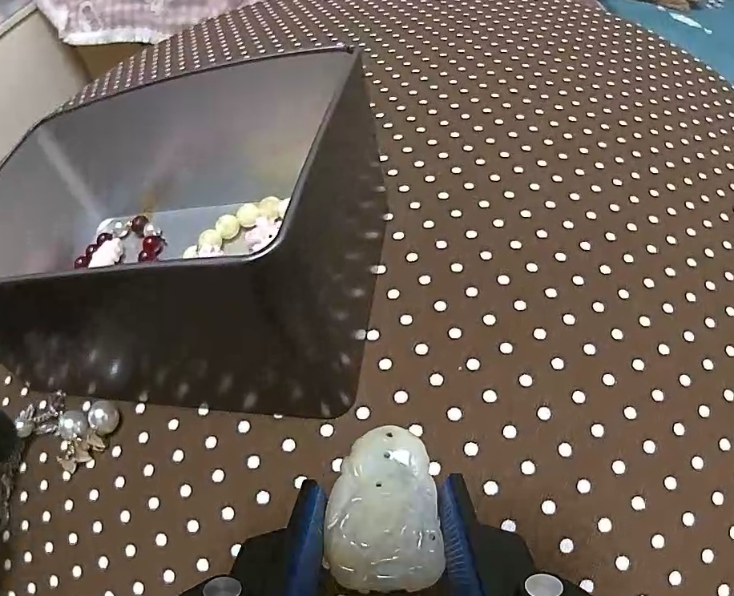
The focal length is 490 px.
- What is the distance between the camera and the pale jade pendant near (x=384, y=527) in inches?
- Roughly 4.1 inches
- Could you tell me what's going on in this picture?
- A gripper with blue-lined jaws is at a pale, carved, glossy piece on a polka-dot cloth, near an open bin with beaded jewellery inside and some pearly jewellery beside it.
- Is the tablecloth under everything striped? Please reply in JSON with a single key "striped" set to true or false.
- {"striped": false}
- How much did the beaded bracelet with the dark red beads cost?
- Can't tell from the photo.
